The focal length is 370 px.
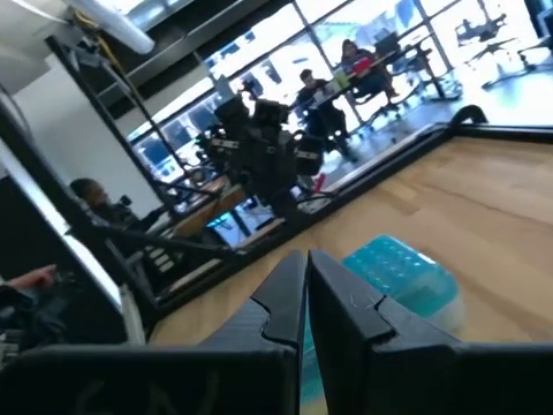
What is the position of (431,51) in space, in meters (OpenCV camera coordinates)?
(1.712, -1.726, 4.123)

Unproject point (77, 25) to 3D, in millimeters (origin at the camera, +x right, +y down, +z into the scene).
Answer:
(-1778, -1623, 3329)

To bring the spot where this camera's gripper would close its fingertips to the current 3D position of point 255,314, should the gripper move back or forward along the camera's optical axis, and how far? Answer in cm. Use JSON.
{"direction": "back", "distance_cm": 4.2}

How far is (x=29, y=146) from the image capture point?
0.67 m

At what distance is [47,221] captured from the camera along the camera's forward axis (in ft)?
9.19

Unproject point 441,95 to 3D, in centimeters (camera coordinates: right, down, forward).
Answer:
(183.2, -124.5, 413.9)

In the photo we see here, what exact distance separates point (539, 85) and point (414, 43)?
146.4 cm

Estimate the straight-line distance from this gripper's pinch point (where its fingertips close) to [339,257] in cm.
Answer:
47.6

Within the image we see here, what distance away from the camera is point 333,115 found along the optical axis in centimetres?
417.7

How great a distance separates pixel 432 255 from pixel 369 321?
411mm

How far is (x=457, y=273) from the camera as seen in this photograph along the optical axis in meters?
0.39

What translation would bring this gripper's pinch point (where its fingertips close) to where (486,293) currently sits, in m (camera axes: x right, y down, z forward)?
(0.182, 0.060, 0.232)

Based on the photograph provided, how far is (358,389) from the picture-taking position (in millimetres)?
65

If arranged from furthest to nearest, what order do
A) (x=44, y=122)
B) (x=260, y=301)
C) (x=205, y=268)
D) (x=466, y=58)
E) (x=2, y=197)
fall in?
(x=466, y=58), (x=44, y=122), (x=2, y=197), (x=205, y=268), (x=260, y=301)

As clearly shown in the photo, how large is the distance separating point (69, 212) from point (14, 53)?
3.29 m

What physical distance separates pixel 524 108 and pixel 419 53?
1620 mm

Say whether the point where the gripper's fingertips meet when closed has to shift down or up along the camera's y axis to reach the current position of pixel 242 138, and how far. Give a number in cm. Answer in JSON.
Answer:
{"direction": "up", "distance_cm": 12.8}

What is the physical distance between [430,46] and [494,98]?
3.543ft

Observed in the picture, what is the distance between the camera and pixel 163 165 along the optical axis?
3951 mm

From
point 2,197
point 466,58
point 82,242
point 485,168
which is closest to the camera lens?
point 485,168

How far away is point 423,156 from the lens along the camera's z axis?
752 millimetres

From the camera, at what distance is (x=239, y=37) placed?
4.20m

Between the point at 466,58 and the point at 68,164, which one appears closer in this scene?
the point at 68,164

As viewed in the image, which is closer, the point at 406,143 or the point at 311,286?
the point at 311,286

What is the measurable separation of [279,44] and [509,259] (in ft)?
14.17

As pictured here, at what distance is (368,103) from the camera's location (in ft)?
13.68

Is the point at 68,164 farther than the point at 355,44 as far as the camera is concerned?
No
